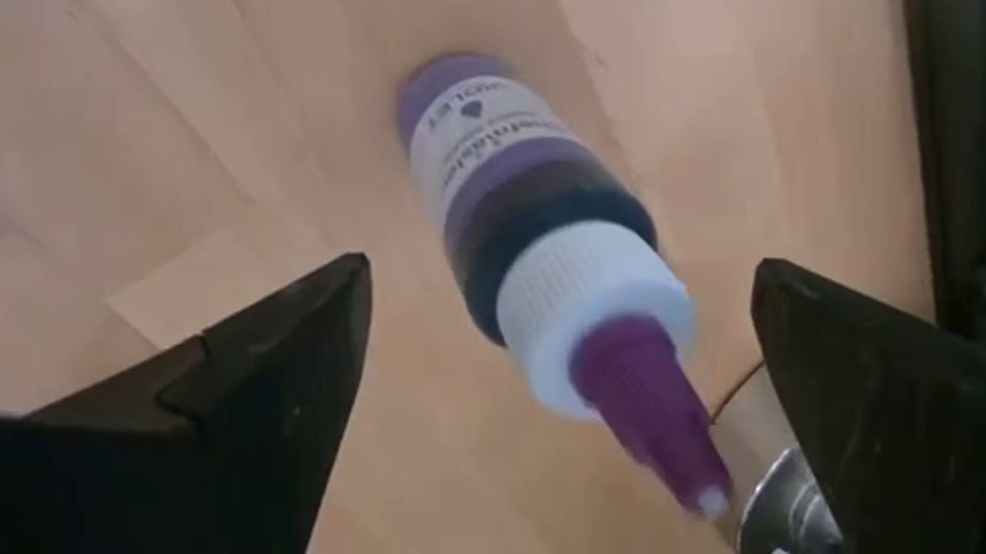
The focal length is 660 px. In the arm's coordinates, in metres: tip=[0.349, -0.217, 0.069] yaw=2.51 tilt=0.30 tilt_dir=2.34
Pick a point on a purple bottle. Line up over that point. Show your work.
Purple bottle: pixel (577, 301)
Going straight down, the gripper lands at: (568, 304)
Error right in the picture ≈ -0.005 m
Error up in the picture ≈ 0.012 m
Picture right, in the arm's axes = (cos(yaw), sin(yaw)) = (cos(2.51), sin(2.51)) = (-0.807, 0.590)
Picture up, in the arm's axes = (-sin(yaw), cos(yaw)) = (-0.590, -0.807)
Move = error right * picture right + error up * picture up = -0.005 * (-0.807, 0.590) + 0.012 * (-0.590, -0.807) = (-0.003, -0.013) m
Target = tip + move = (0.349, -0.217) + (-0.003, -0.013) = (0.346, -0.230) m
Length of the move = sqrt((-0.003)^2 + (-0.013)^2) = 0.013 m
Lined up already (within 0.02 m)? 0.013 < 0.02, so yes
